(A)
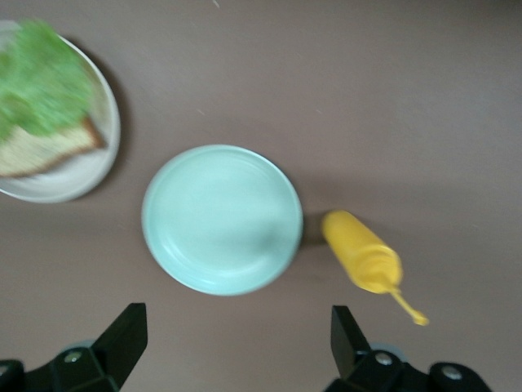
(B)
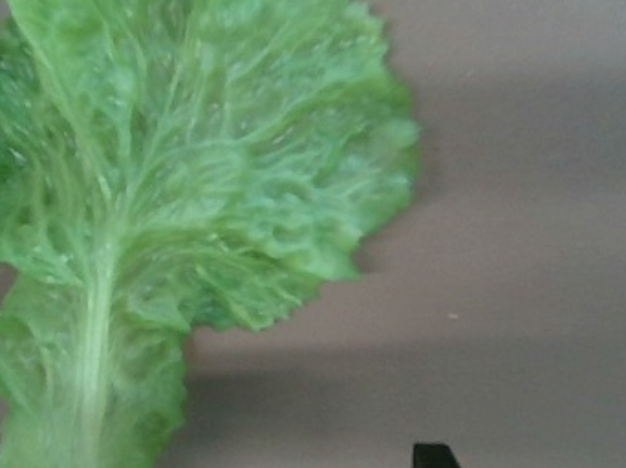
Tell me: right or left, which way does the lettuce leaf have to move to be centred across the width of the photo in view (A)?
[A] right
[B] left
A
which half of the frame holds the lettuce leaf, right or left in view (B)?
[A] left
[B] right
A
